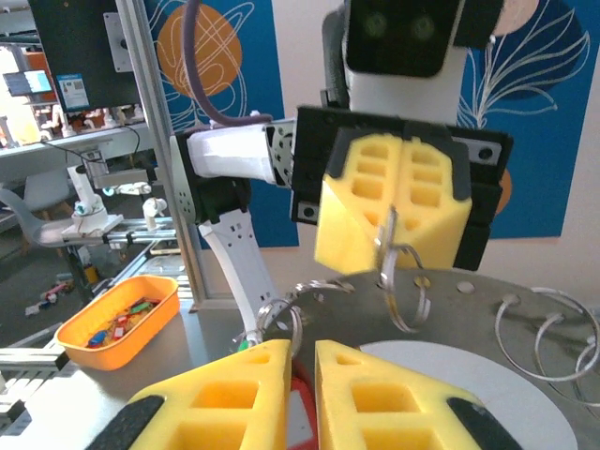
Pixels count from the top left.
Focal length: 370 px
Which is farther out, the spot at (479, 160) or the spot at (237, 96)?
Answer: spot at (237, 96)
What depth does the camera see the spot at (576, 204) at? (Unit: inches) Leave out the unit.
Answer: 28.1
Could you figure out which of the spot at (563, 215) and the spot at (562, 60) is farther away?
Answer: spot at (563, 215)
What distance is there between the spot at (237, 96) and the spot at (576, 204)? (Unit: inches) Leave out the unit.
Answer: 27.3
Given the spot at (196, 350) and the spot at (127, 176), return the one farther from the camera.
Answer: spot at (127, 176)
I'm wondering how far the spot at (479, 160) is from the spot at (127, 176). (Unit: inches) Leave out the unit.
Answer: 33.9
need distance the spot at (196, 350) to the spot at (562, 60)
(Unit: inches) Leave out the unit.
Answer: 33.2
